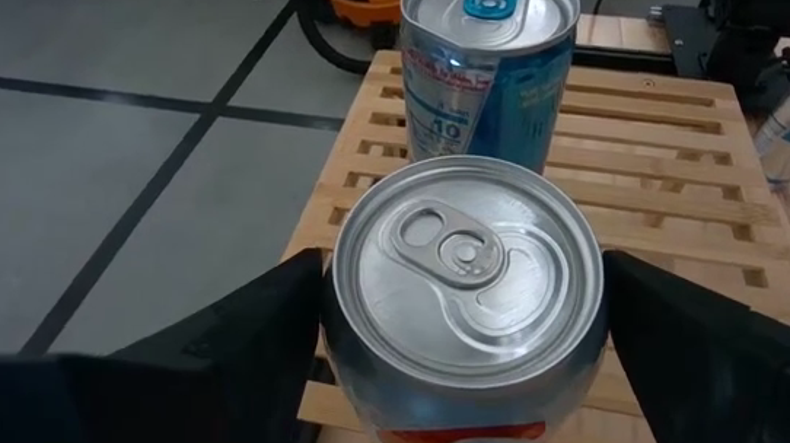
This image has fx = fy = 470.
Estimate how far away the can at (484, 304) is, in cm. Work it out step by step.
Real size ≈ 5.6 cm
Edge pixels: (324, 304), (605, 304)
Apparent size = 605 − 324 = 281 px
Depth = focal length × real size ÷ apparent size = 470 × 5.6 ÷ 281 = 9.4 cm
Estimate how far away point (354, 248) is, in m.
0.101
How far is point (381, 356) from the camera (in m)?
0.086
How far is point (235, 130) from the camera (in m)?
1.848
